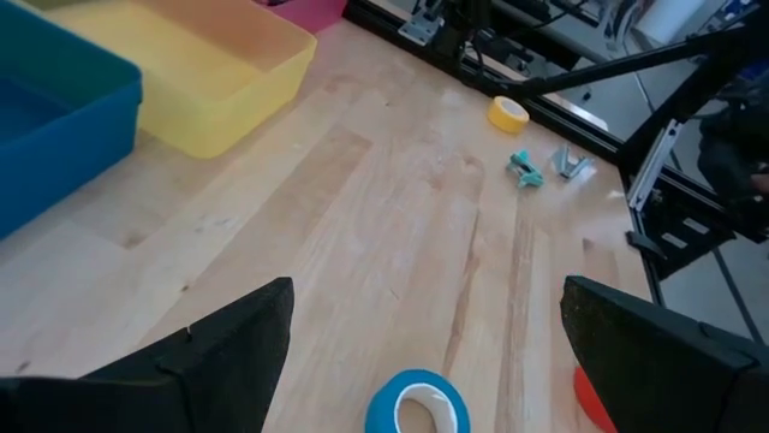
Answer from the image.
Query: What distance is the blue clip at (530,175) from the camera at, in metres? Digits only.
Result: 0.498
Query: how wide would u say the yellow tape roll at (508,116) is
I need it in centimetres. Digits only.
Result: 5.9
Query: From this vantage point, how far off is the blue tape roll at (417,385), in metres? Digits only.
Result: 0.247
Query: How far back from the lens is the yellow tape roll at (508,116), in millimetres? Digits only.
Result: 573
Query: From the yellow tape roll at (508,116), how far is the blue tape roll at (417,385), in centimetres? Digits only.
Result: 44.6
